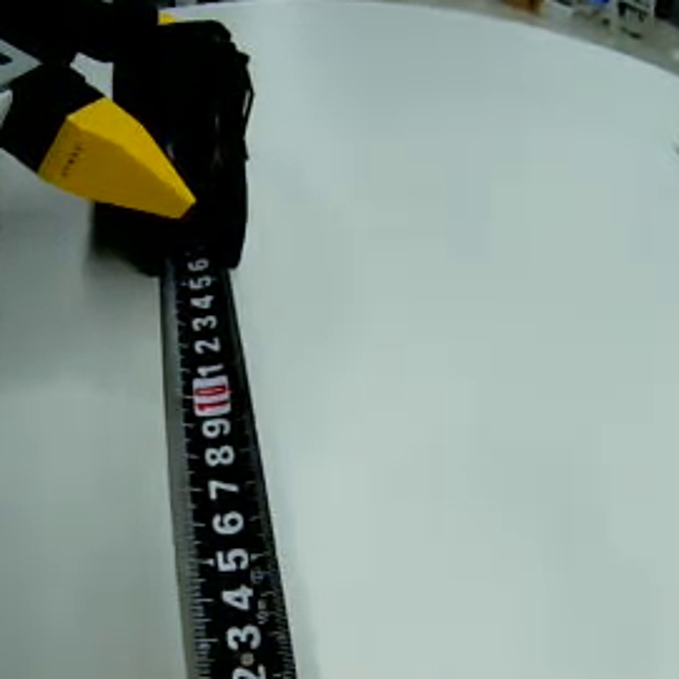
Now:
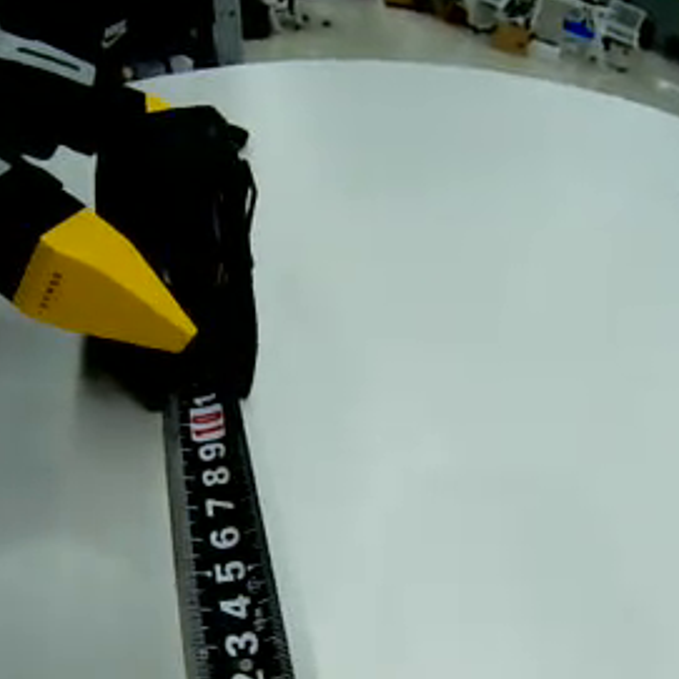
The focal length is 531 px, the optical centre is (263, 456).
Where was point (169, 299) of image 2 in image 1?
[172, 171]
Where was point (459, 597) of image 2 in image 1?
[431, 448]
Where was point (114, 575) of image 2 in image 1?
[112, 418]
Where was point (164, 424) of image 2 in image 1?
[160, 293]
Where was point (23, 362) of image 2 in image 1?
[34, 243]
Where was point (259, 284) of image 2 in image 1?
[252, 176]
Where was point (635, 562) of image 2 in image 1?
[600, 440]
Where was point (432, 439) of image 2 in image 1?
[409, 314]
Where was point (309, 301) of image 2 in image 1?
[301, 197]
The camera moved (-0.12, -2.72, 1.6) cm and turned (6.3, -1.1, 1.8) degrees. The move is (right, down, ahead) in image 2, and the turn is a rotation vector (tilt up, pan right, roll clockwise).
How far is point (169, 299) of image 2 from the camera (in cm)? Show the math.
Same point in image 1: (172, 171)
Lens distortion: too large to triangulate
Depth by eye ≈ 14.6 cm
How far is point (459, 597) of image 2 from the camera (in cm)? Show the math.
Same point in image 1: (431, 448)
Lens distortion: too large to triangulate
Depth by eye ≈ 14.2 cm
